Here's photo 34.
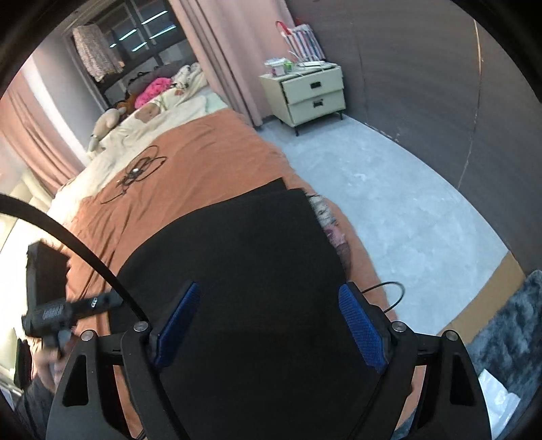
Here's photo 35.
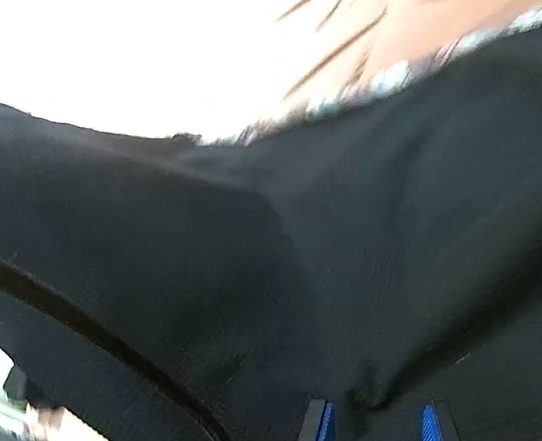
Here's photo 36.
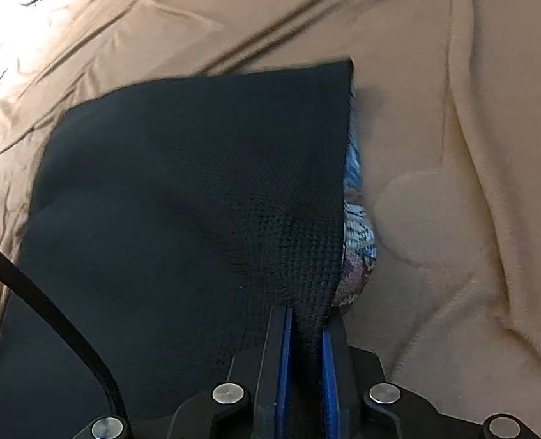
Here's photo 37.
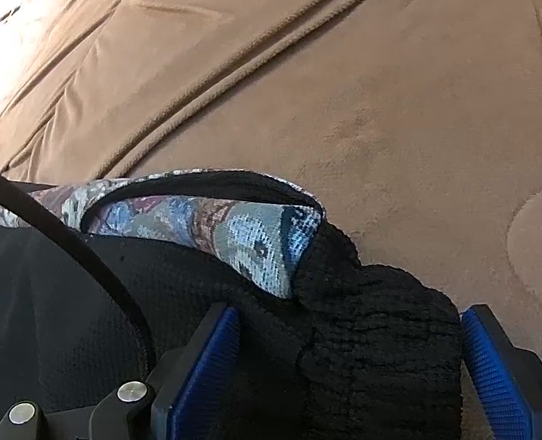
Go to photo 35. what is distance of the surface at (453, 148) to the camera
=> 221 millimetres.
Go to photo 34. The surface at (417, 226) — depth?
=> 698 millimetres.
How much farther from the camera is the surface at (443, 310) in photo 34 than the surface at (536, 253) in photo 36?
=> 326 millimetres.
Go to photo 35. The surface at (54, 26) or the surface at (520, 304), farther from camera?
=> The surface at (54, 26).
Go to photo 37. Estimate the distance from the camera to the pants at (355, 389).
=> 103 millimetres.
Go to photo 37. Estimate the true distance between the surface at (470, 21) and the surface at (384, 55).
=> 45 millimetres.
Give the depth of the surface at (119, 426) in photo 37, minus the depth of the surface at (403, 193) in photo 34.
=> -735 millimetres.
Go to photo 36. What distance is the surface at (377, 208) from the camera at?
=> 199 millimetres.
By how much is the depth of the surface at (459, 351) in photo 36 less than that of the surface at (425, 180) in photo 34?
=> 650 millimetres.
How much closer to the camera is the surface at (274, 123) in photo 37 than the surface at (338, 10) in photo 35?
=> 387 millimetres.
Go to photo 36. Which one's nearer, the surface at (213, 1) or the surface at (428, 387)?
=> The surface at (428, 387).
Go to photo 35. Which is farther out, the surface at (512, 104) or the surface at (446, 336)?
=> The surface at (512, 104).
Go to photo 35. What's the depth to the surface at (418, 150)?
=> 241 millimetres.
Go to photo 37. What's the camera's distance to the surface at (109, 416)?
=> 71 millimetres.
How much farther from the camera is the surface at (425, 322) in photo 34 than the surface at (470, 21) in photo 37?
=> 321 millimetres.
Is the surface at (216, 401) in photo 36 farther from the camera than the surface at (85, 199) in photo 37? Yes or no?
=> No.
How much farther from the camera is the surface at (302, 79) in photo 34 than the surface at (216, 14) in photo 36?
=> 658 millimetres.
